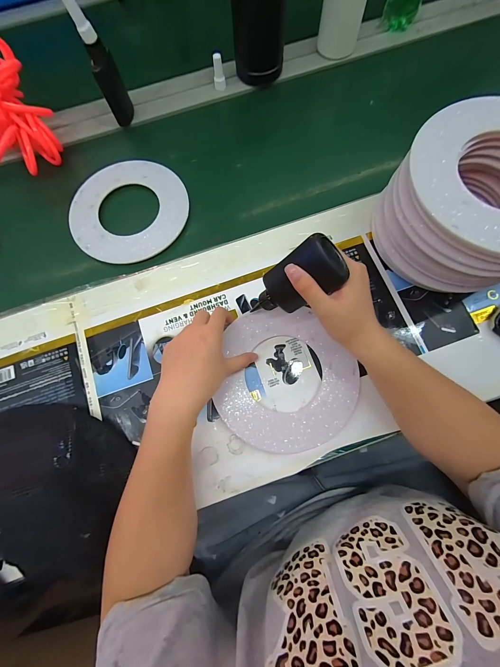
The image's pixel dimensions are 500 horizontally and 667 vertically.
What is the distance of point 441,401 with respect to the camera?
298mm

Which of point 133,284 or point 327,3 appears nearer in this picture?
point 133,284

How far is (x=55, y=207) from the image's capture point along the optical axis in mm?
513

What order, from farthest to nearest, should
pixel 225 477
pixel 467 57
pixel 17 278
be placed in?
pixel 467 57
pixel 17 278
pixel 225 477

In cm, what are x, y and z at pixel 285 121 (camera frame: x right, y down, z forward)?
(8.3, -49.7, 63.8)

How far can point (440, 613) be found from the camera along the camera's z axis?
0.685 ft

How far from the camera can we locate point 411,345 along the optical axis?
378mm

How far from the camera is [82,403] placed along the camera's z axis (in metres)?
0.37

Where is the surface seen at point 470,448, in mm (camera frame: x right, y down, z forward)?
(237, 124, 293)

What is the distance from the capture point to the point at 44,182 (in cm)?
50.0

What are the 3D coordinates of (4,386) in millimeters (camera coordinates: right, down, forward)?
(-344, 74, 382)

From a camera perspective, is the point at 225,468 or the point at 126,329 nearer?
the point at 225,468

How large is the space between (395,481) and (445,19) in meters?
0.93

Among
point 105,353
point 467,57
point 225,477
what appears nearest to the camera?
point 225,477

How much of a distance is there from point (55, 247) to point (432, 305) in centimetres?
65.4

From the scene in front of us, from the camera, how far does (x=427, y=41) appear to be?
1.856 ft

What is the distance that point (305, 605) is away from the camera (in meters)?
0.23

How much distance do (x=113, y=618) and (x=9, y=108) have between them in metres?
0.69

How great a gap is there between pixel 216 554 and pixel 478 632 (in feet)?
1.26

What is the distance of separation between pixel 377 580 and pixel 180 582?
0.621 feet

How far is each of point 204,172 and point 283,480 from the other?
0.67 m

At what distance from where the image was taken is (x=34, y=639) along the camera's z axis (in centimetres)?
36.9

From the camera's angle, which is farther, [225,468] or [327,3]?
[327,3]
